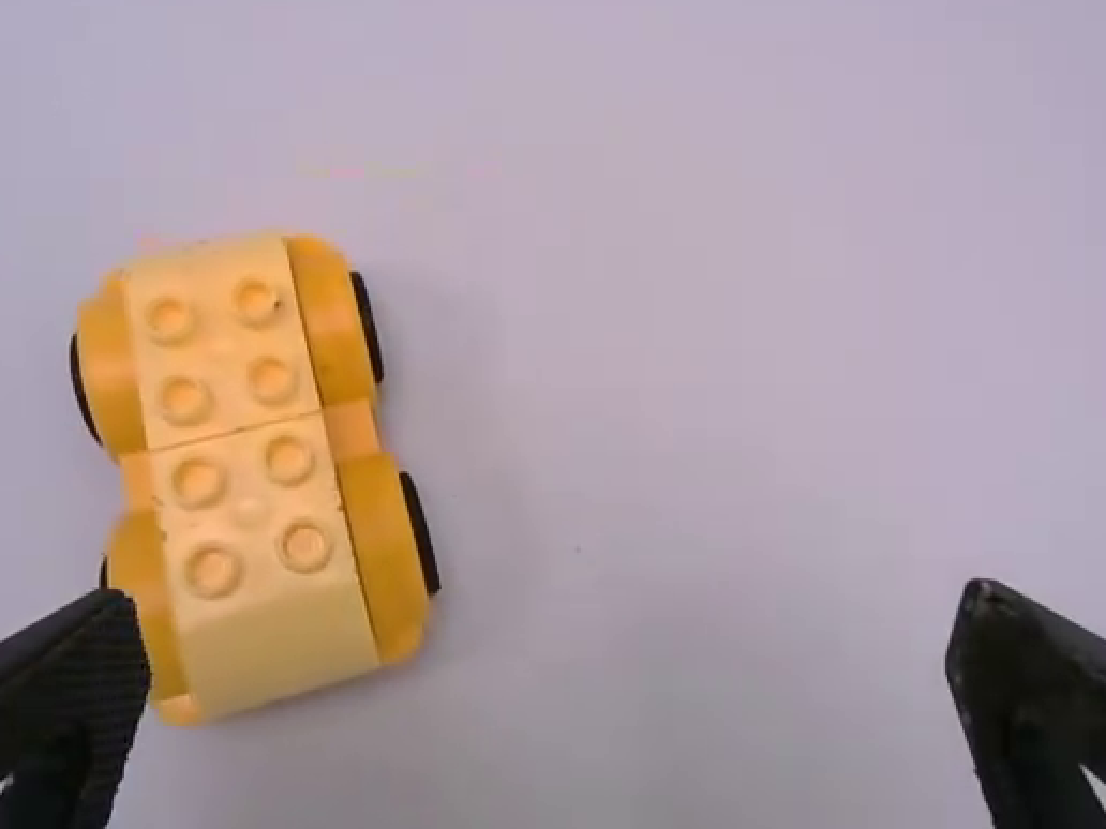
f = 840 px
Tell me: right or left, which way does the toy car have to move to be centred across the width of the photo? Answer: Right
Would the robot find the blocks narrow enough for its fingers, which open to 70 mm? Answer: Yes
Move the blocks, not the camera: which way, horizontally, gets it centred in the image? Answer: Right
